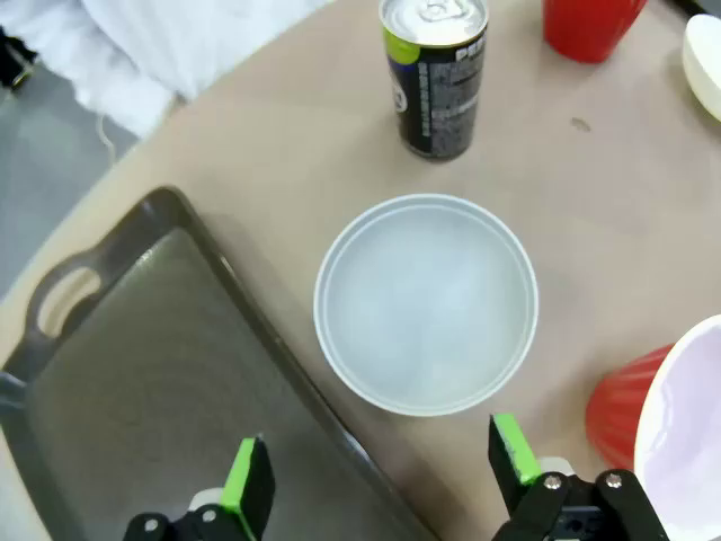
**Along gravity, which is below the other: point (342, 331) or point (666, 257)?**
point (666, 257)

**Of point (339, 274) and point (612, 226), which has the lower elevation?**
point (612, 226)

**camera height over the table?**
about 9.6 inches

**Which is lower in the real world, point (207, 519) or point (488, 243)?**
point (488, 243)

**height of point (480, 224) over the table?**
about 1.7 inches

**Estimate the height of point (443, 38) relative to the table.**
about 4.4 inches

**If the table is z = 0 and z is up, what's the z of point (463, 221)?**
about 1.5 inches

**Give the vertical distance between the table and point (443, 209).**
about 1.7 inches

